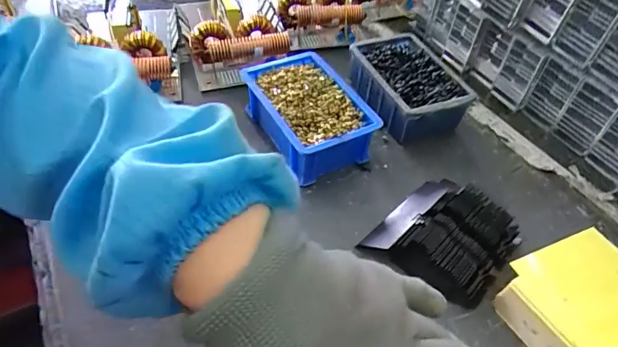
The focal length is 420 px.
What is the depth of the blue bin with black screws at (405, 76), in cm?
52.0
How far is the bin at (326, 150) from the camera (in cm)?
47.2
